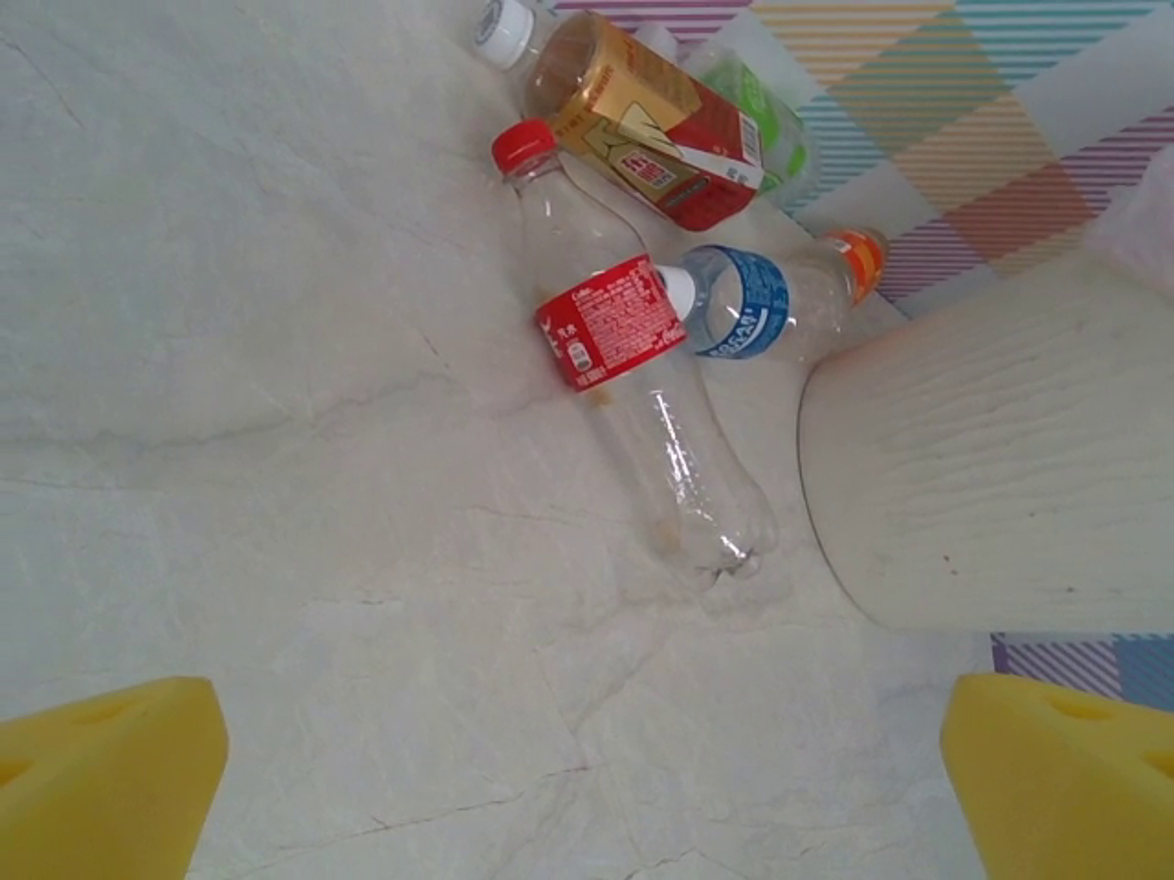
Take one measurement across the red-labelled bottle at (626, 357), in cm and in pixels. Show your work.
True span ≈ 23.9 cm
Opposite edges: (516, 127), (729, 572)
Span in the image = √((729 − 516)² + (572 − 127)²) = 493 px
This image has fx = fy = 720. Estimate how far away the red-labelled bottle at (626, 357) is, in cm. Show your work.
Depth = focal length × true span / span in the image = 720 × 23.9 / 493 = 34.9 cm
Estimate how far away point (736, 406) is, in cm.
46.9
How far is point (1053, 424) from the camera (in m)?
0.375
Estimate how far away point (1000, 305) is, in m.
0.426
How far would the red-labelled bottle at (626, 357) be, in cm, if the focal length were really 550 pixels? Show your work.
Depth = focal length × true span / span in the image = 550 × 23.9 / 493 = 26.7 cm
